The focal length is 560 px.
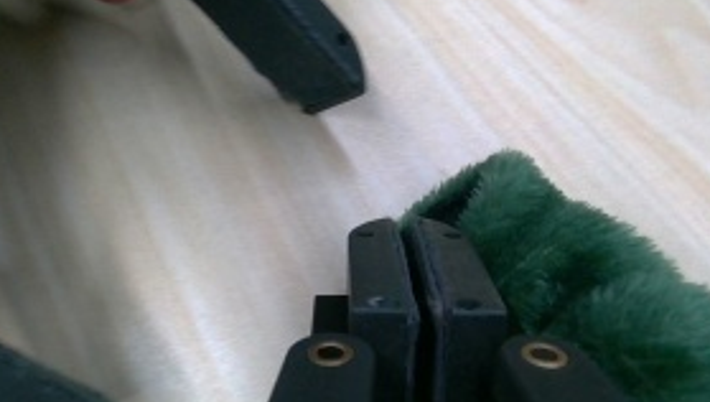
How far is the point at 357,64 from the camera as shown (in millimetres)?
122

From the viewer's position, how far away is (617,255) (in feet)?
0.251

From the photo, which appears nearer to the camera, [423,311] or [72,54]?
[423,311]

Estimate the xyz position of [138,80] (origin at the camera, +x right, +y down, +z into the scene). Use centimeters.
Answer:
(-5.6, -3.1, 14.4)

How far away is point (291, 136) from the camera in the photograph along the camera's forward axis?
13.5cm

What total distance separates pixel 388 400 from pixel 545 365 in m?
0.019

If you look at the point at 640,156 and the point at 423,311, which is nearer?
the point at 423,311

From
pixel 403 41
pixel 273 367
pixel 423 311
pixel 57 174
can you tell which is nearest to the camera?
pixel 423 311

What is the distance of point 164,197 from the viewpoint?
126 mm

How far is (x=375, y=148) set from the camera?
5.25 inches

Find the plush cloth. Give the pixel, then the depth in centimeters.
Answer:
(596, 301), 7.4 centimeters

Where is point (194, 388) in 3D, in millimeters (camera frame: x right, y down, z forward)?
(-31, 36, 105)

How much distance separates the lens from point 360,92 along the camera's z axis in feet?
0.404

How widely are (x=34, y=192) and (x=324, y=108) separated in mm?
70

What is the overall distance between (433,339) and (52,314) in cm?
8.6

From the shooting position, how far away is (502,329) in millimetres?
65

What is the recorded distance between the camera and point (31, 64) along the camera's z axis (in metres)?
0.146
